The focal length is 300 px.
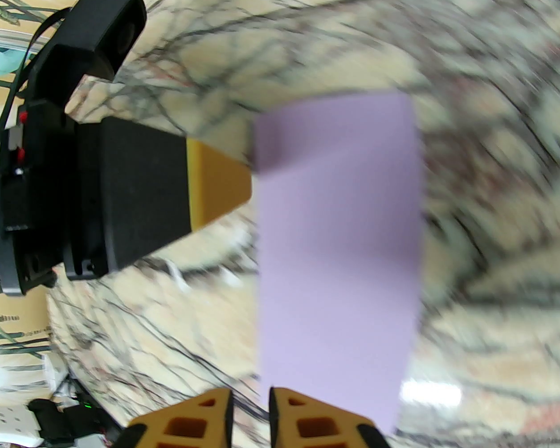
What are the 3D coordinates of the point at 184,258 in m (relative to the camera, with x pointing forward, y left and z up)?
(0.229, 0.076, -0.027)

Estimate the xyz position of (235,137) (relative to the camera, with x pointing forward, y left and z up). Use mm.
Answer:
(203, 31, 61)

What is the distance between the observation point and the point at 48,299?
1.597ft

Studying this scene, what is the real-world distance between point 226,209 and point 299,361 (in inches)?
4.44

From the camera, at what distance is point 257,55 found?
7.66 inches

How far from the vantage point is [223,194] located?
0.382 feet

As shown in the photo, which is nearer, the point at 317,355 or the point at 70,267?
the point at 70,267

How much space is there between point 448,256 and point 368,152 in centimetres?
7.0

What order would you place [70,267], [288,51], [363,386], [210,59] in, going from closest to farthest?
[70,267], [363,386], [288,51], [210,59]

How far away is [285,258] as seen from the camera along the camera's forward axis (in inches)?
7.11

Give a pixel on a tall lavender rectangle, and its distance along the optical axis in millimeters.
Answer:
(339, 243), 163 millimeters

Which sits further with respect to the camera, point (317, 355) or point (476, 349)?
point (317, 355)

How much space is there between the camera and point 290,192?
0.180 meters

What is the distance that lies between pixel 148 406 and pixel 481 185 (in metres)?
0.368

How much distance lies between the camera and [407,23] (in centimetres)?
13.6

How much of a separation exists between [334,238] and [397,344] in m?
0.070

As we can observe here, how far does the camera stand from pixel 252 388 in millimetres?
192

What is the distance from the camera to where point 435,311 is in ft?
0.434
